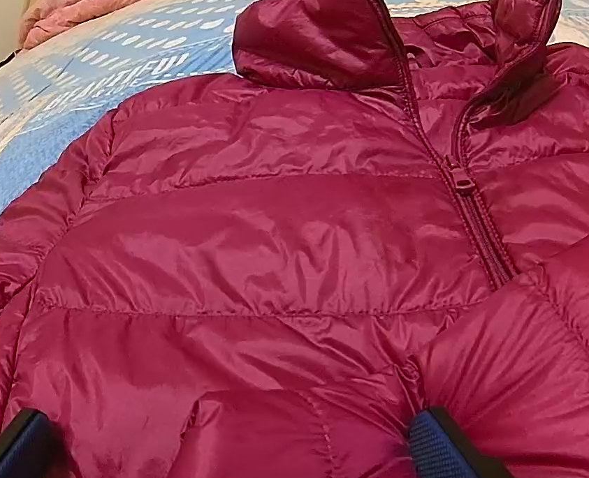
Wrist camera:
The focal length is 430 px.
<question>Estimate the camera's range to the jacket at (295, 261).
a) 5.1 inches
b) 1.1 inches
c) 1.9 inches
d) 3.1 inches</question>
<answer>a</answer>
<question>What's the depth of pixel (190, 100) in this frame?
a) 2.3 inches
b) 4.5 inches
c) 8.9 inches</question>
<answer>c</answer>
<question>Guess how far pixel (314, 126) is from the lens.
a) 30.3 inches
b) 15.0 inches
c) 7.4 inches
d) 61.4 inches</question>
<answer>c</answer>
